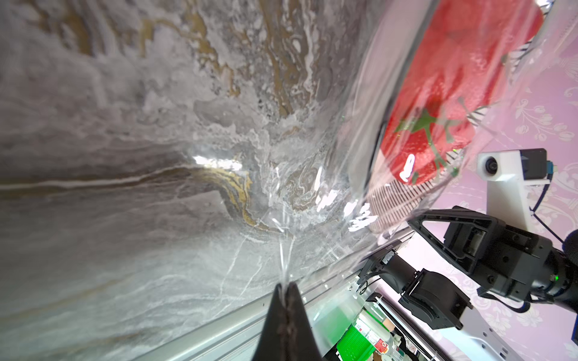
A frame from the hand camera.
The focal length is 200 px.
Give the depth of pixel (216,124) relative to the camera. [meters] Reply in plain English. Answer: The range from the camera to pixel (216,124) is 0.076 m.
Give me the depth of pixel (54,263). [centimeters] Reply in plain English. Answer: The z-distance from the camera to pixel (54,263) is 6.4 cm.
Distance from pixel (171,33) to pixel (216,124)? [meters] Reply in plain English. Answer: A straight line from pixel (216,124) to pixel (171,33) would be 0.028 m long.
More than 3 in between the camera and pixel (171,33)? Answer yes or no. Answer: No
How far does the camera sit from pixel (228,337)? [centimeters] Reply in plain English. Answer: Looking through the camera, pixel (228,337) is about 17.0 cm away.
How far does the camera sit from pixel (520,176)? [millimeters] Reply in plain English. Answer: The depth of pixel (520,176) is 216 mm.
